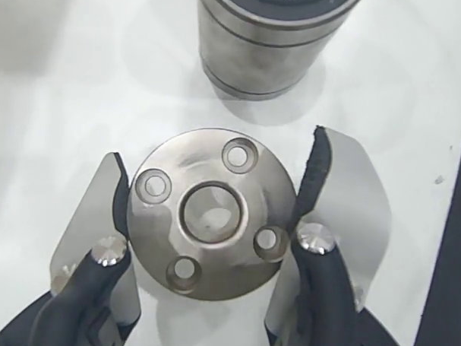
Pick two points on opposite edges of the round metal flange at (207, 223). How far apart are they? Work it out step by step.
Real span: about 5.6 cm
Endpoints: (196, 298), (223, 129)
Span in the image = sqrt((223 - 196)^2 + (298 - 129)^2) = 171 px
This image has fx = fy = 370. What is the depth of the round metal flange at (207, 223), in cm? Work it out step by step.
Depth = focal length * real span / span in the image = 370 * 5.6 / 171 = 12.1 cm
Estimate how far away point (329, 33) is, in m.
0.11
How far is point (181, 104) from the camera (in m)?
0.17
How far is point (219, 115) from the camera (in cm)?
16.4
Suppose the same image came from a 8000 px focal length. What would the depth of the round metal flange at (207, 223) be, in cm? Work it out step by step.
Depth = focal length * real span / span in the image = 8000 * 5.6 / 171 = 262.0 cm
